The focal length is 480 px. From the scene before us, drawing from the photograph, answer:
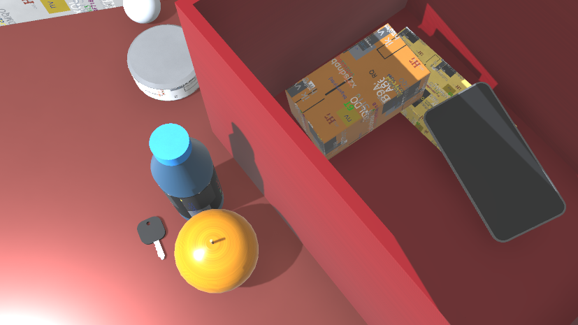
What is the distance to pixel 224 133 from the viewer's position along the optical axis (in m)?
0.485

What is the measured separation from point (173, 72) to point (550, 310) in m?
0.465

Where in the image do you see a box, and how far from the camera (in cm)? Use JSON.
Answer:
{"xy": [358, 91], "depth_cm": 47.5}

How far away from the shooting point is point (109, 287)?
1.564ft

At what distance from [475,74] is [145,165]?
0.400 meters

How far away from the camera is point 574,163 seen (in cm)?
52.5

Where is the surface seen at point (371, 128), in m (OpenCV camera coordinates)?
(0.089, -0.037, 0.516)

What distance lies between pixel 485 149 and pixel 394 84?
12.1cm

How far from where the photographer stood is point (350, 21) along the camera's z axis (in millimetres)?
528

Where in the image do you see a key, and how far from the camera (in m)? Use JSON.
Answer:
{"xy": [152, 233], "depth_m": 0.493}

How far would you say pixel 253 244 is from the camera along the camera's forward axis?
1.448 feet

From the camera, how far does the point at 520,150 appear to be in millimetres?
486

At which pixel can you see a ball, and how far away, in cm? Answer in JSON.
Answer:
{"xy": [142, 5], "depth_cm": 55.1}

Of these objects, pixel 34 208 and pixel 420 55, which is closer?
pixel 34 208

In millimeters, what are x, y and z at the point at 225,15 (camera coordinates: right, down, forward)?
(-49, -113, 368)

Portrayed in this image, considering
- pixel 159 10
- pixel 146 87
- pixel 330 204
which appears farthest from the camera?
pixel 159 10

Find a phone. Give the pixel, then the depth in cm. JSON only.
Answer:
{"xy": [493, 163], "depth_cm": 49.1}

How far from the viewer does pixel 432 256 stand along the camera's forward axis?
0.494m

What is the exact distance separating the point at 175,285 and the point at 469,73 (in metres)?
0.414

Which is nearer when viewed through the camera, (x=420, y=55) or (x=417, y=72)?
(x=417, y=72)

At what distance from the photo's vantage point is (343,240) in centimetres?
34.7
